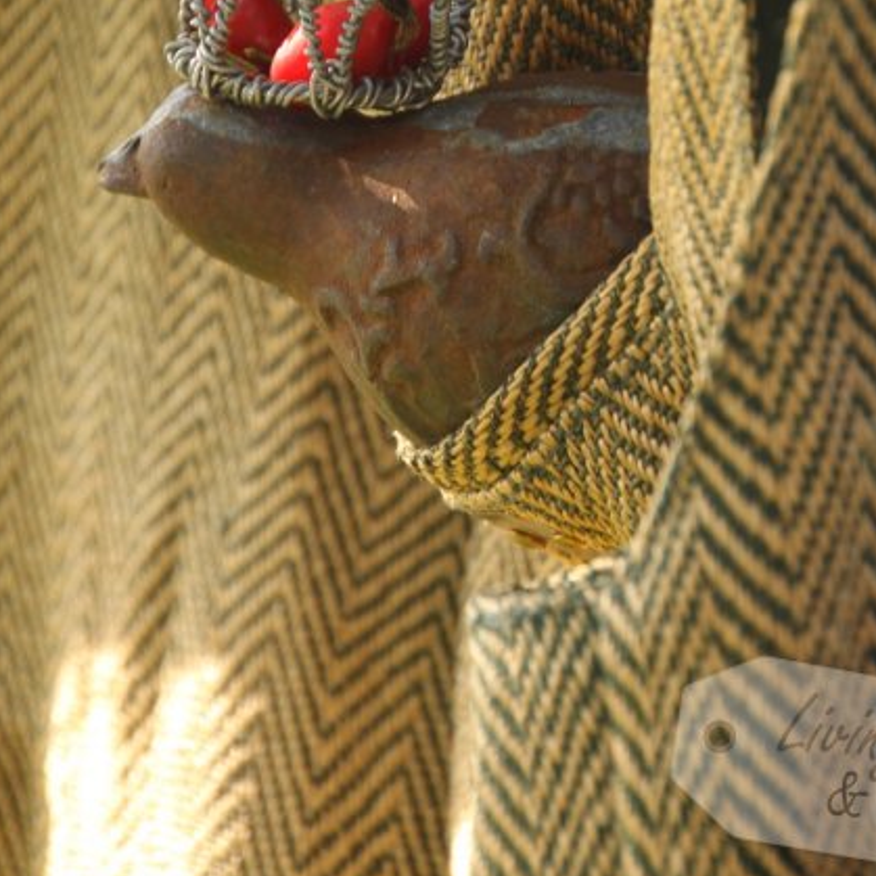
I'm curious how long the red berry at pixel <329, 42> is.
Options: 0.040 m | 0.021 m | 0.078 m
0.021 m
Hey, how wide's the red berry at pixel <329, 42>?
0.013 m
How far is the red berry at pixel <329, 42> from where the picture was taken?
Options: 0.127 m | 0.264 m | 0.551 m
0.551 m
